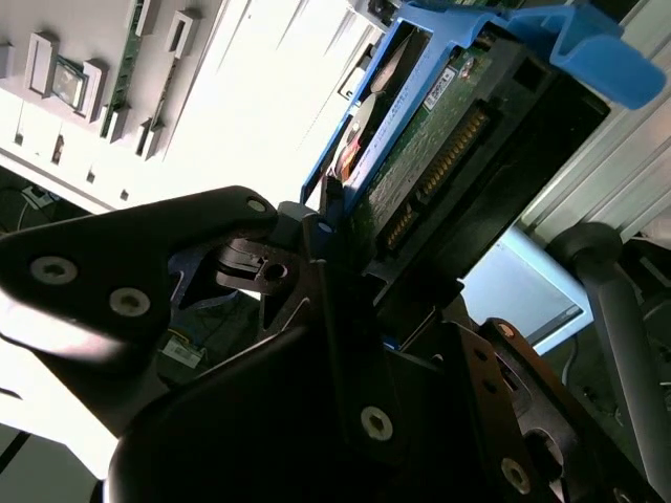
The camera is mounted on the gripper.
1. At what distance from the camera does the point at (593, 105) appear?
9.0 cm.
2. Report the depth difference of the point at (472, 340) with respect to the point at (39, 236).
3.2 cm.
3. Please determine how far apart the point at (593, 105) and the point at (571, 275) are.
41.8 cm.
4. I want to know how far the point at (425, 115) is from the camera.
12.1 cm.
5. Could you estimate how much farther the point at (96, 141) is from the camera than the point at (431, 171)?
33.0 cm.
